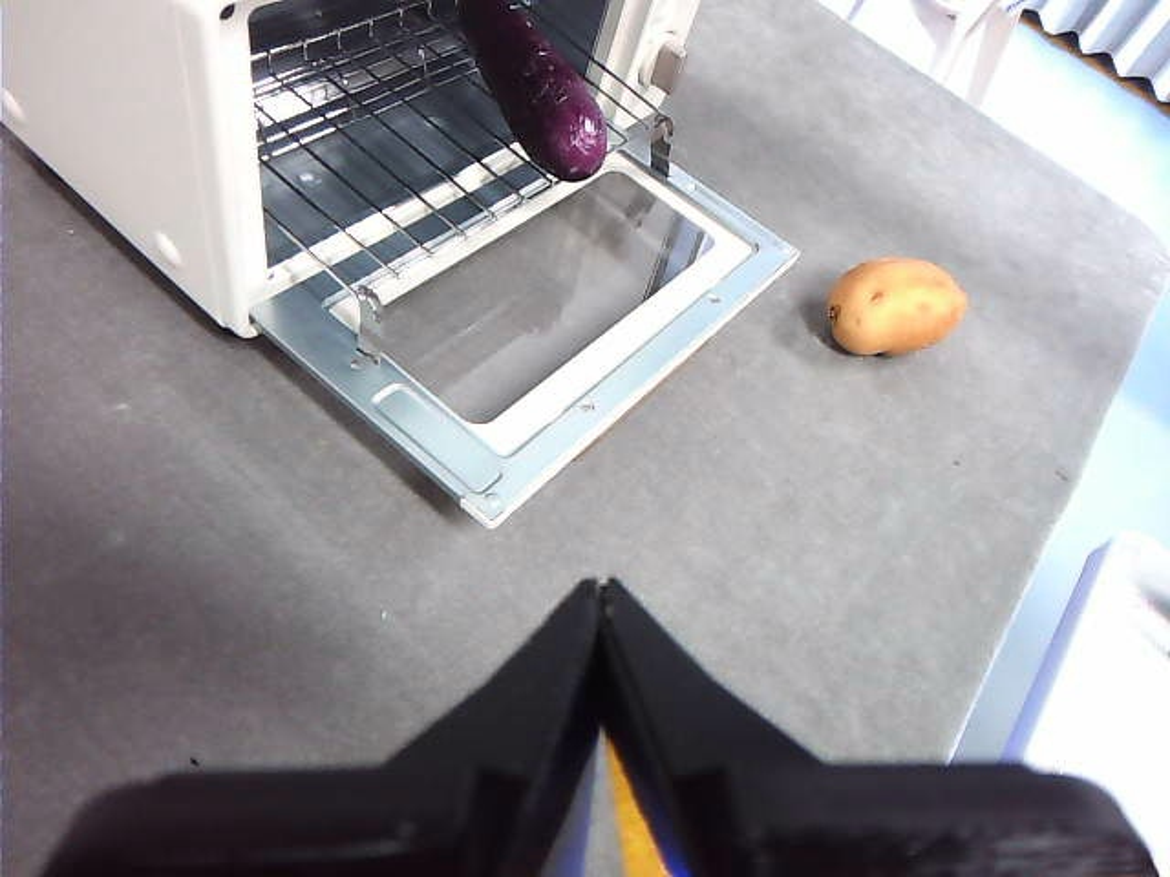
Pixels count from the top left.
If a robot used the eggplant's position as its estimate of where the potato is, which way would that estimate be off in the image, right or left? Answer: left
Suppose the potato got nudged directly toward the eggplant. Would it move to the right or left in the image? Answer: left
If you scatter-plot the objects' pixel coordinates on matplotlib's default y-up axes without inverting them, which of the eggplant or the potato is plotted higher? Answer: the potato
